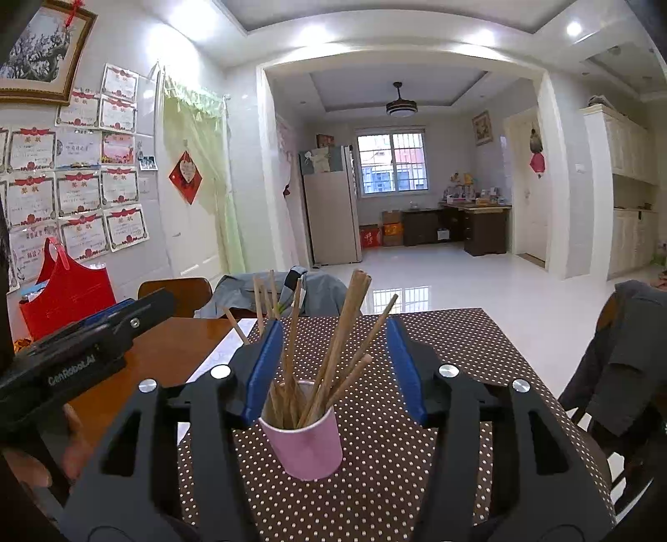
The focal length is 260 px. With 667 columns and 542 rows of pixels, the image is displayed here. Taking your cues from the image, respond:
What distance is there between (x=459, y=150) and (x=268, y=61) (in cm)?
379.8

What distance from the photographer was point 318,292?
0.741 metres

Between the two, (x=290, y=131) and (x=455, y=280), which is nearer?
(x=455, y=280)

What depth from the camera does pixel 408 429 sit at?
0.919 feet

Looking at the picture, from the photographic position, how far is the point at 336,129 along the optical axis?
172.49 inches

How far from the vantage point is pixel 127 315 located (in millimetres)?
99

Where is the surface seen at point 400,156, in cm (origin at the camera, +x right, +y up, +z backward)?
(124.8, 187.0, -444.0)

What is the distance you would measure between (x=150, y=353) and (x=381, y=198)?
178.88 inches

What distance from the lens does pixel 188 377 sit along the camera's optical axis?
41.5 cm

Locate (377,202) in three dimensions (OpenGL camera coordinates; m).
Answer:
(0.807, 1.001, -4.649)

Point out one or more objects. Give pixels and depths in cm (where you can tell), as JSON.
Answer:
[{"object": "red bag", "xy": [67, 287]}, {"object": "chopsticks", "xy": [338, 342], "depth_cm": 21.6}, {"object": "cup", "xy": [306, 446], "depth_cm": 20.2}]

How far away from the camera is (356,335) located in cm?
54.2

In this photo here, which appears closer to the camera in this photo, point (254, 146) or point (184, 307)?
point (184, 307)

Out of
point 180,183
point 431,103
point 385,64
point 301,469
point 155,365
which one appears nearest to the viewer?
point 301,469

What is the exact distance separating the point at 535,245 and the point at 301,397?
3.697 metres

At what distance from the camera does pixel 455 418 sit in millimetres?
55

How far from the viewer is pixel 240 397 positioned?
0.068 m

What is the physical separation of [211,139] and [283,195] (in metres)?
0.967
